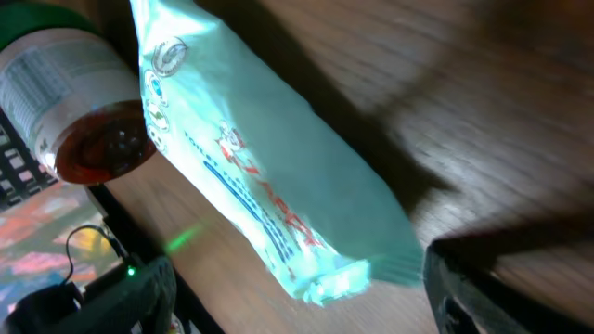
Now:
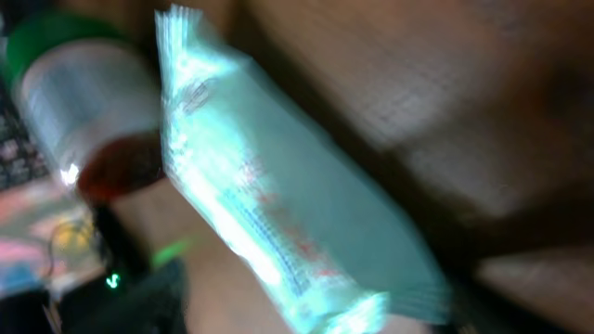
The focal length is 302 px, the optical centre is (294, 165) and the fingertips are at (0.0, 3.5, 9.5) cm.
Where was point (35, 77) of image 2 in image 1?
[2, 70]
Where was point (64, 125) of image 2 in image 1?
[33, 112]
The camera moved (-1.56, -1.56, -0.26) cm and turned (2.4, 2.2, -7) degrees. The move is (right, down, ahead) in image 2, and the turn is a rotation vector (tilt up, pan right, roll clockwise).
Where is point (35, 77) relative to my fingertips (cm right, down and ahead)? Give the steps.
Same point in image 1: (2, 70)
Lens distortion: small
Corrected for the turn = (2, 70) rotated by (-2.4, -2.2, 7) degrees = (-3, 44)
Disparity in x = -3 - 35 = -38 px
Pixels from centre = -3 - 294 = -297 px
Depth = (focal length * move right - pixels from centre * move ahead) / disparity = (302 * (-1.56) - (-297) * (-0.26)) / (-38) = (-471.12 - 77.22) / (-38) = -548.34 / (-38) = 14.4 cm
Right of the camera ≈ -12.5 cm
Down from the camera ≈ -4.3 cm
Offset = (right, down, depth) - fingertips = (-12.5, -4.3, 14.4) - (0.0, 3.5, 9.5) = (-12.5, -7.8, 4.9) cm
Between the fingers? no
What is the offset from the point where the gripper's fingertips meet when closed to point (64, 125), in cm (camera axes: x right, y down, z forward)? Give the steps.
Same point in image 1: (33, 112)
Lens distortion: small
Corrected for the turn = (33, 112) rotated by (-2.4, -2.2, 7) degrees = (22, 91)
Disparity in x = 22 - 64 = -42 px
Pixels from centre = 22 - 294 = -272 px
Depth = (focal length * move right - pixels from centre * move ahead) / disparity = (302 * (-1.56) - (-272) * (-0.26)) / (-42) = (-471.12 - 70.72) / (-42) = -541.84 / (-42) = 12.9 cm
Right of the camera = (x - centre x) * depth / focal length = (64 - 294) * 12.9 / 302 = -9.8 cm
Down from the camera = (y - centre y) * depth / focal length = (125 - 165) * 12.9 / 302 = -1.7 cm
Offset = (right, down, depth) - fingertips = (-9.8, -1.7, 12.9) - (0.0, 3.5, 9.5) = (-9.8, -5.2, 3.4) cm
Between the fingers? no
